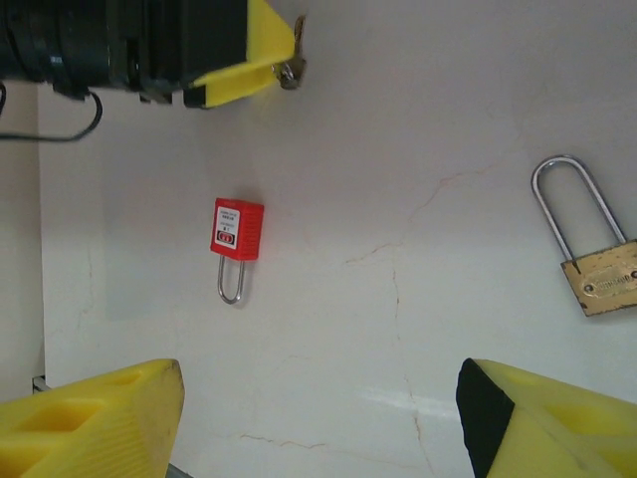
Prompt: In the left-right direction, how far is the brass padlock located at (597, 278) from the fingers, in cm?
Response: 12 centimeters right

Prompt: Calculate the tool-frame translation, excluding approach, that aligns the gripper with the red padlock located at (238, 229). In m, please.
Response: 0.06 meters left, then 0.06 meters down

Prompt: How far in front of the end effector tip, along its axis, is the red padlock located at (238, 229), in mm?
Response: 204 millimeters

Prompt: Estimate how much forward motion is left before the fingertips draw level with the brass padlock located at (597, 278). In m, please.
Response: 0.07 meters

